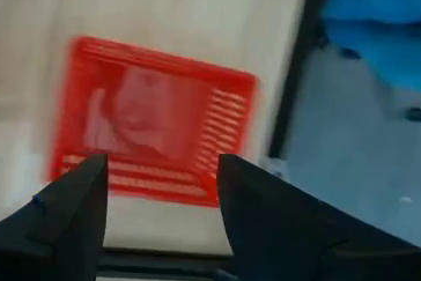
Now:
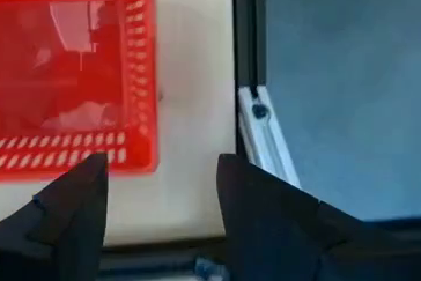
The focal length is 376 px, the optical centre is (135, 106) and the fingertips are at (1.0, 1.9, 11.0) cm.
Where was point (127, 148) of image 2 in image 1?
[198, 185]
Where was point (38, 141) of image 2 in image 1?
[134, 168]
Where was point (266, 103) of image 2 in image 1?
[283, 172]
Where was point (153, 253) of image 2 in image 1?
[189, 261]
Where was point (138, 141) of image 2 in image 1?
[207, 182]
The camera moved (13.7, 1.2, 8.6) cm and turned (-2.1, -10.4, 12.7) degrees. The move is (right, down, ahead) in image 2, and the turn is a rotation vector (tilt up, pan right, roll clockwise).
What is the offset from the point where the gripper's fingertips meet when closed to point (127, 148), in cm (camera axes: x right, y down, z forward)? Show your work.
Same point in image 1: (198, 185)
Lens distortion: small
Without the rotation = (198, 185) rotated by (2.1, 10.4, -12.7) degrees = (285, 150)
Disparity in x = 285 - 127 = 158 px
Pixels from centre = 285 - 135 = 150 px
Depth = (focal length * move right - pixels from centre * move ahead) / disparity = (376 * 13.7 - 150 * 8.6) / 158 = (5151.2 - 1290) / 158 = 3861.2 / 158 = 24.4 cm
Right of the camera = (x - centre x) * depth / focal length = (127 - 135) * 24.4 / 376 = -0.5 cm
Down from the camera = (y - centre y) * depth / focal length = (148 - 106) * 24.4 / 376 = 2.7 cm
Offset = (right, down, depth) - fingertips = (-0.5, 2.7, 24.4) - (1.0, 1.9, 11.0) = (-1.5, 0.8, 13.4) cm
Is that point where the fingertips would close? no
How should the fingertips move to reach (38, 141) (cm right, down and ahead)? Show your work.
Same point in image 1: (134, 168)
Lens distortion: small
Without the rotation = (134, 168) rotated by (2.1, 10.4, -12.7) degrees = (215, 146)
Disparity in x = 215 - 38 = 177 px
Pixels from centre = 215 - 135 = 80 px
Depth = (focal length * move right - pixels from centre * move ahead) / disparity = (376 * 13.7 - 80 * 8.6) / 177 = (5151.2 - 688) / 177 = 4463.2 / 177 = 25.2 cm
Right of the camera = (x - centre x) * depth / focal length = (38 - 135) * 25.2 / 376 = -6.5 cm
Down from the camera = (y - centre y) * depth / focal length = (141 - 106) * 25.2 / 376 = 2.3 cm
Offset = (right, down, depth) - fingertips = (-6.5, 2.3, 25.2) - (1.0, 1.9, 11.0) = (-7.5, 0.4, 14.2) cm
Is that point where the fingertips would close? no
